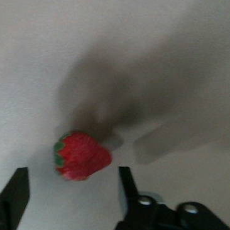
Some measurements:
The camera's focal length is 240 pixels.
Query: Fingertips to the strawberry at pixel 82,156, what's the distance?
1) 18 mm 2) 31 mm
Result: 1
